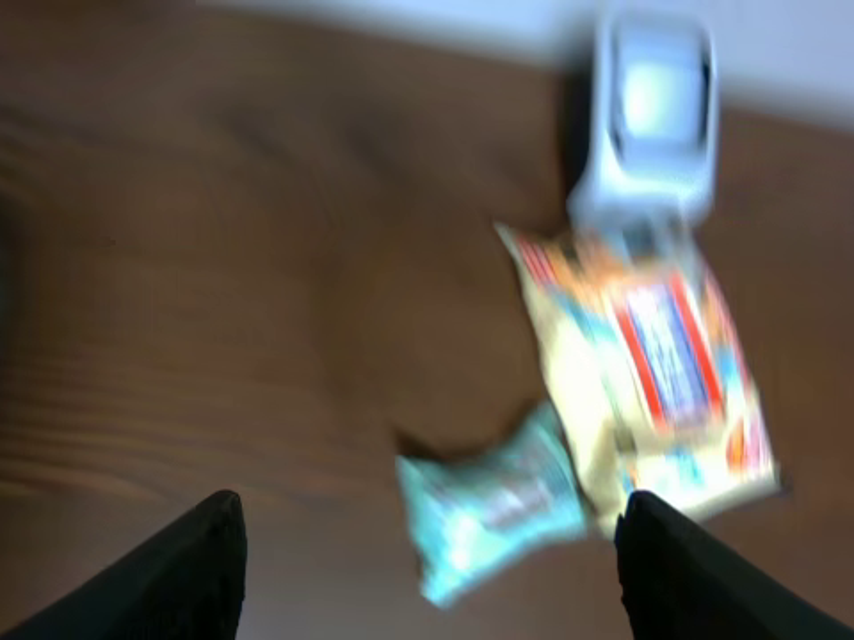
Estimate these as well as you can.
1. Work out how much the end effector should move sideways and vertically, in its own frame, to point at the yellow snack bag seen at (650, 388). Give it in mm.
It's 137 mm to the right and 121 mm down.
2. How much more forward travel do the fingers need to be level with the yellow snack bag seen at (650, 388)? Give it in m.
The yellow snack bag seen at (650, 388): 0.230 m.
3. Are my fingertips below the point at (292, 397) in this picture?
Yes.
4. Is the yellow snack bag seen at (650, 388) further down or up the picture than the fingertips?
The yellow snack bag seen at (650, 388) is further up in the picture.
